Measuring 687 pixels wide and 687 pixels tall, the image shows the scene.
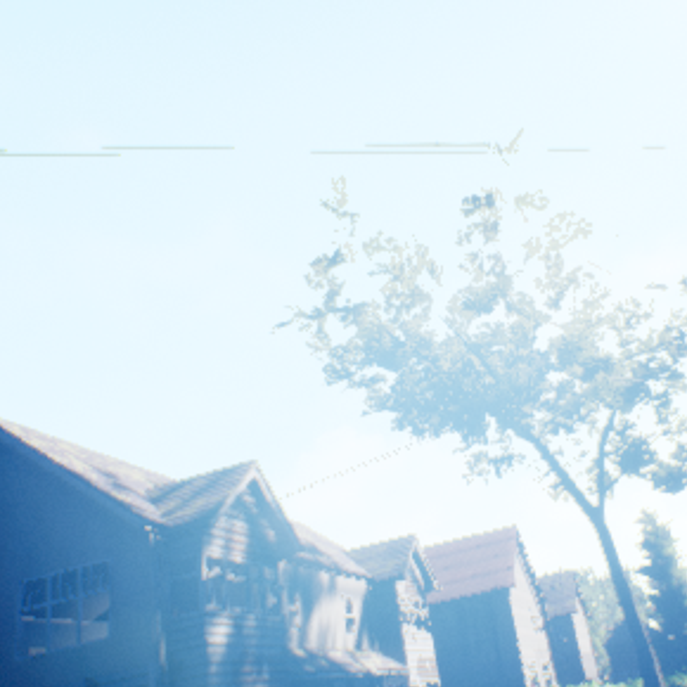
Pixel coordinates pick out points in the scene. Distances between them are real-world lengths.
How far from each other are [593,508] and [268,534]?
12.0 m

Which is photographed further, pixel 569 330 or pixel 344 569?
pixel 344 569

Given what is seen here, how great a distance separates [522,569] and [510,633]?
7.84 meters

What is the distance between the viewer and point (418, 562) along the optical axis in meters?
36.7

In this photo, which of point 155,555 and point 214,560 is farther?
point 214,560

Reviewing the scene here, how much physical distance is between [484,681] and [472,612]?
378cm

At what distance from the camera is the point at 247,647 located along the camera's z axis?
21229 mm

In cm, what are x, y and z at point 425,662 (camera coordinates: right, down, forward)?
(391, 1450, 3398)

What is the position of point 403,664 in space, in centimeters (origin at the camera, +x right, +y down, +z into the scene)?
(277, 1369, 3199)

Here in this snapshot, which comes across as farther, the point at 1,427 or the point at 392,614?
the point at 392,614

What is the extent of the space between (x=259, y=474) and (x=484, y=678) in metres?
26.4

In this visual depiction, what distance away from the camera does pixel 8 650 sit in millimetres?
21323

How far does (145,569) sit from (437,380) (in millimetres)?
11599

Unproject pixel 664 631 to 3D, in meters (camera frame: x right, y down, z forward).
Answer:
(26.63, 23.93, 58.77)

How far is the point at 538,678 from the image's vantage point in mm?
44728

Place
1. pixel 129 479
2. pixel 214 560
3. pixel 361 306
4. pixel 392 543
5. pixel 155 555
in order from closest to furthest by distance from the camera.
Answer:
pixel 155 555, pixel 129 479, pixel 361 306, pixel 392 543, pixel 214 560

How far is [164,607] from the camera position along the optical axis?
20.5m

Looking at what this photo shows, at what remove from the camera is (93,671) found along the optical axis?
20064 millimetres

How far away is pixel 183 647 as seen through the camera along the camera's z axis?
19888 mm

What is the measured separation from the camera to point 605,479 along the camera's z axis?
30807 millimetres

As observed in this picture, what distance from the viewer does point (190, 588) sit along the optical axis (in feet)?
132

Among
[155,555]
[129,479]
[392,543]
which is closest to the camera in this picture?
[155,555]

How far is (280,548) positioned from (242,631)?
376cm
